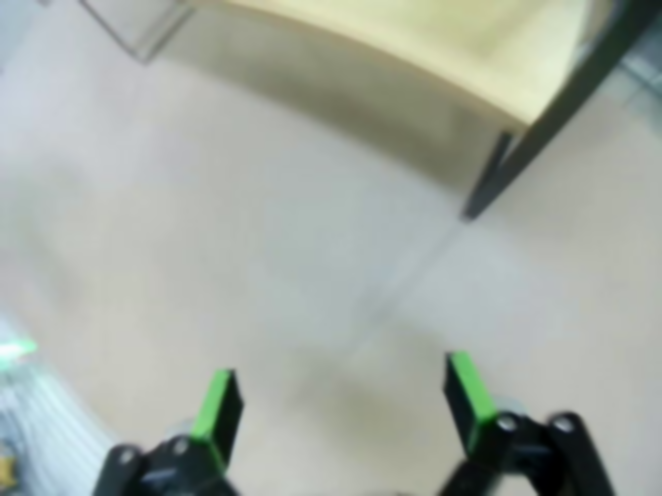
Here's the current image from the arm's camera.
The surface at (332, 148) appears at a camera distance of 321 mm.
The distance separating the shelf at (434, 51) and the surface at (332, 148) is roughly 181 mm.
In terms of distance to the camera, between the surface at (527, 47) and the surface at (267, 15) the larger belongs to the surface at (267, 15).
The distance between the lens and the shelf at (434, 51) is 147 mm.
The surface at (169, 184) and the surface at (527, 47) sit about 325 mm from each other.
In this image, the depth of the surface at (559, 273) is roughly 280 mm.
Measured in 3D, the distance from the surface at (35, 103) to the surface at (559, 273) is 702 mm.
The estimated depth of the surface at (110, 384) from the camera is 329 mm.
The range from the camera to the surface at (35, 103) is 396 mm.
